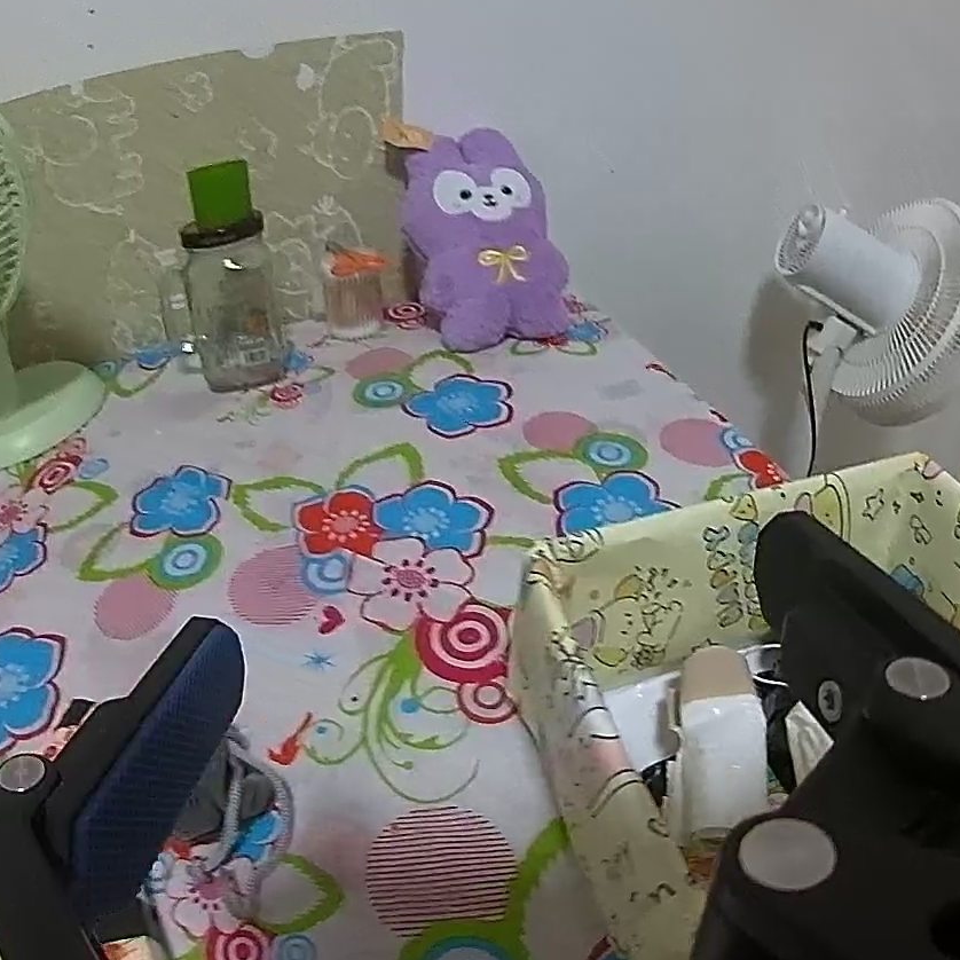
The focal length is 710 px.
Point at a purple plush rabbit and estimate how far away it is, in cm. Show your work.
Position in the image: (475, 220)
Edge pixels: (422, 255), (545, 224)
Apparent size = √((545 − 422)² + (255 − 224)²) = 127 px
Physical size ≈ 11.7 cm
Distance = focal length × physical size ÷ apparent size = 710 × 11.7 ÷ 127 = 65.4 cm
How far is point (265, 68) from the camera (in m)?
0.571
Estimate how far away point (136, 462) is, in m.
0.474
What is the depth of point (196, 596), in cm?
35.6
